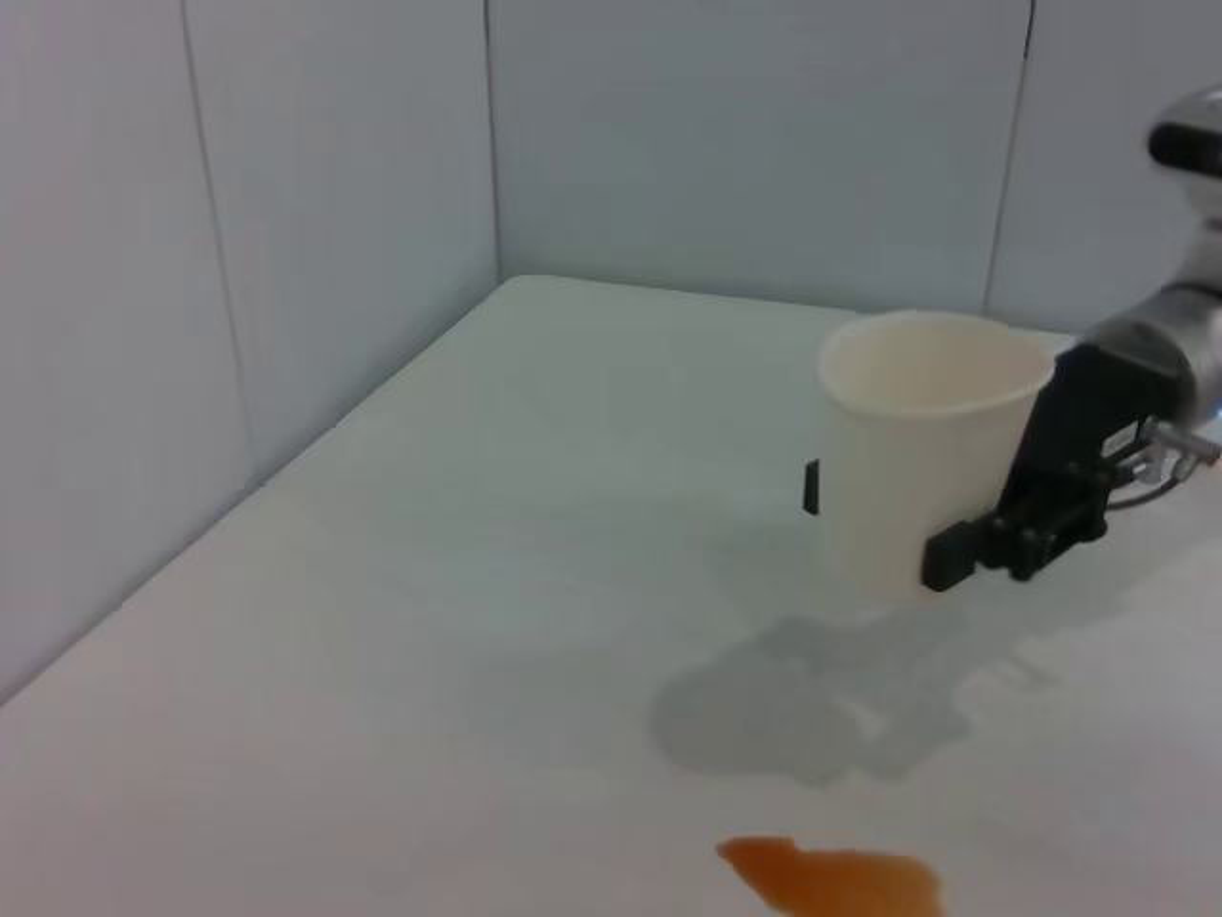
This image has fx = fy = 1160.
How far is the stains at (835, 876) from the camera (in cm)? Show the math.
Actual span ≈ 6.9 cm
Edges: (739, 876), (936, 876)
Span in pixels = 936 - 739 = 197 px
Depth = focal length * actual span / span in pixels = 1160 * 6.9 / 197 = 40.6 cm
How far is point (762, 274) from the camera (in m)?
0.908
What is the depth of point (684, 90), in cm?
85.4
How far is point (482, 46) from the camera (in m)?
0.862
